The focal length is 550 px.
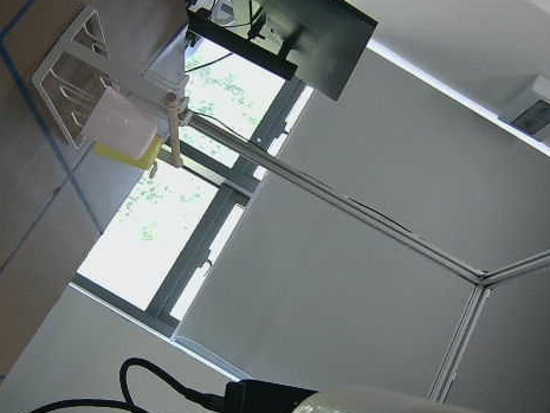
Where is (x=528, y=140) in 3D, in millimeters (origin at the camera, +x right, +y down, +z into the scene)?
(1254, -327, 2827)

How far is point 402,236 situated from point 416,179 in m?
1.393

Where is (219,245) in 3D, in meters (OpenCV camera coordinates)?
(-0.287, 0.201, 2.818)

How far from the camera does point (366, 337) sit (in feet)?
8.598

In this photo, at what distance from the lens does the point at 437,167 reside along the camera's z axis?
279.1 cm

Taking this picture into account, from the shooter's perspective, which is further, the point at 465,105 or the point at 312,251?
the point at 465,105

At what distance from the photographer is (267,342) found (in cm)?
256.5

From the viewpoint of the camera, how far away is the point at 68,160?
3.074 feet

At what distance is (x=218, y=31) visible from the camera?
125.8 centimetres

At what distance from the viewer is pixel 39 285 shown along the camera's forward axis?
111.8cm

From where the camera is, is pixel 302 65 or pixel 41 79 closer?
pixel 41 79

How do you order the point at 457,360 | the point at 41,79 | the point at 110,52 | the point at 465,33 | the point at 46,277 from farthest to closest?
the point at 465,33
the point at 457,360
the point at 46,277
the point at 110,52
the point at 41,79

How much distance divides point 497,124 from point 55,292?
238.0 centimetres

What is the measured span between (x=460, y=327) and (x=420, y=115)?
163.3 cm

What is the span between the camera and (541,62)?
2439 mm

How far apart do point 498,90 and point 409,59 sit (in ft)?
1.458

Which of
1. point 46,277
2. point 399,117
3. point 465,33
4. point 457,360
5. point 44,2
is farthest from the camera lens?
point 399,117

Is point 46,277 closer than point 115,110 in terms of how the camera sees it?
No

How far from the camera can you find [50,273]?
1135mm

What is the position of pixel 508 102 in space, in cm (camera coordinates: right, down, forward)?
(111.6, -49.8, 273.8)

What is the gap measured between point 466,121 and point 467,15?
584 mm

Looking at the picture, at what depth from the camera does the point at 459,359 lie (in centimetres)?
136.1

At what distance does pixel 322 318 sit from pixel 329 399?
2424 millimetres
